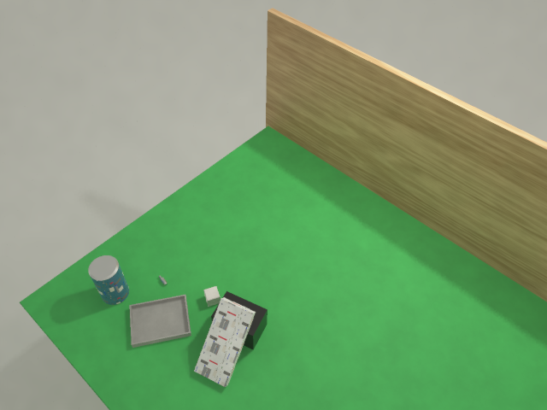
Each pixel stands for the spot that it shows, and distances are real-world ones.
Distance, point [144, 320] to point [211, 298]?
about 16.2 cm
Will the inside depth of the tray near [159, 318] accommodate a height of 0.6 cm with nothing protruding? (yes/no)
yes
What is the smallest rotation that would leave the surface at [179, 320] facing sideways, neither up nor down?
about 90 degrees
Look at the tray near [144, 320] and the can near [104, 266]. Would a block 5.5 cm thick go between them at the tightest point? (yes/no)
no
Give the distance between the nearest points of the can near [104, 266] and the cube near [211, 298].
about 18.3 cm
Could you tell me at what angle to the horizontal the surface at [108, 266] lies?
about 0 degrees
